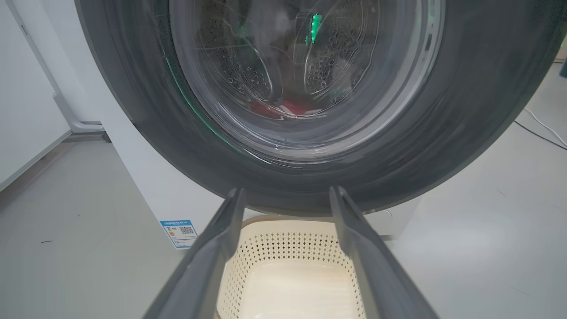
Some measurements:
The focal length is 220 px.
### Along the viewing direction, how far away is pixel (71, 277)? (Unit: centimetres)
38.1 centimeters

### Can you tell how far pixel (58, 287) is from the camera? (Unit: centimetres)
36.5 centimeters

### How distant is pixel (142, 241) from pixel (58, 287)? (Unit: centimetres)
15.3 centimeters

